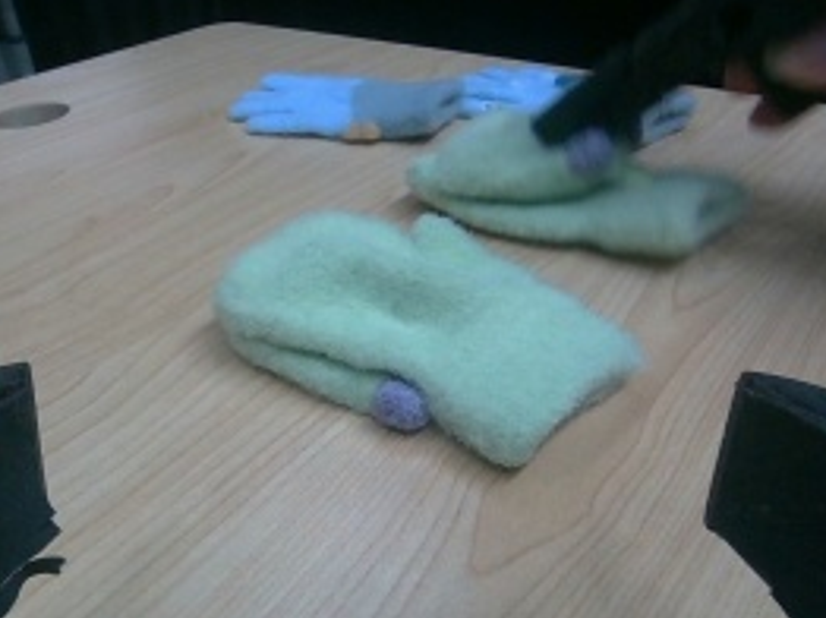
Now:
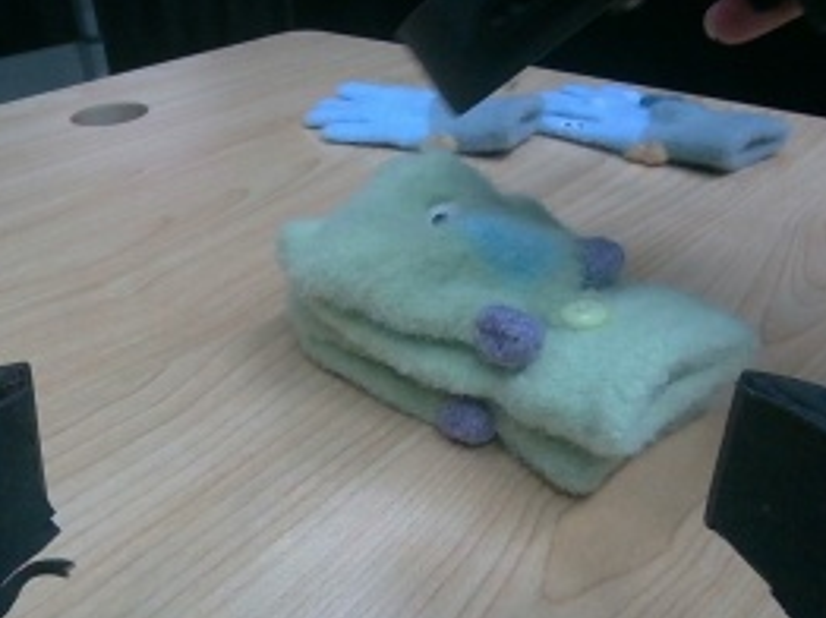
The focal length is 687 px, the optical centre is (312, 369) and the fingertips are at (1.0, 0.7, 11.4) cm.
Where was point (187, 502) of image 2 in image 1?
[118, 503]
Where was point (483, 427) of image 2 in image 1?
[419, 412]
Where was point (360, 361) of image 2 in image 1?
[293, 357]
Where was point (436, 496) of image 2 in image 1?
[364, 481]
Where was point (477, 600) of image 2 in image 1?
[407, 578]
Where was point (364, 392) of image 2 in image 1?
[294, 386]
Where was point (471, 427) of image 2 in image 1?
[406, 413]
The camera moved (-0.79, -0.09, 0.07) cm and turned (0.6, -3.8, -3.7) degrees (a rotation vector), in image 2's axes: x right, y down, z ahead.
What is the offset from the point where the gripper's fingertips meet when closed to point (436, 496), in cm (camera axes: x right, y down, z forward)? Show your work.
Match in image 1: (364, 481)
Lens distortion: small
Corrected for the turn = (364, 481) rotated by (-0.6, 3.8, 3.7) degrees = (403, 494)
Shift in x = 403 − 436 = -33 px
Pixels from centre = 403 − 312 = 91 px
Depth = (focal length × move right − pixels from centre × move ahead) / shift = (687 × (-0.79) − 91 × 0.07) / (-33) = (-542.73 − 6.37) / (-33) = -549.1 / (-33) = 16.6 cm
Right of the camera = (x − centre x) × depth / focal length = (436 − 312) × 16.6 / 687 = 3.0 cm
Down from the camera = (y − centre y) × depth / focal length = (496 − 369) × 16.6 / 687 = 3.1 cm
From the fingertips = (right, down, depth) − fingertips = (3.0, 3.1, 16.6) − (1.0, 0.7, 11.4) = (2.0, 2.4, 5.2) cm
Between the fingers? no
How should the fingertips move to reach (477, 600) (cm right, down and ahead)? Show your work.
Match in image 1: (407, 578)
Lens distortion: small
Corrected for the turn = (407, 578) rotated by (-0.6, 3.8, 3.7) degrees = (440, 595)
Shift in x = 440 − 477 = -37 px
Pixels from centre = 440 − 312 = 128 px
Depth = (focal length × move right − pixels from centre × move ahead) / shift = (687 × (-0.79) − 128 × 0.07) / (-37) = (-542.73 − 8.96) / (-37) = -551.69 / (-37) = 14.9 cm
Right of the camera = (x − centre x) × depth / focal length = (477 − 312) × 14.9 / 687 = 3.6 cm
Down from the camera = (y − centre y) × depth / focal length = (600 − 369) × 14.9 / 687 = 5.0 cm
From the fingertips = (right, down, depth) − fingertips = (3.6, 5.0, 14.9) − (1.0, 0.7, 11.4) = (2.6, 4.3, 3.5) cm
Between the fingers? no
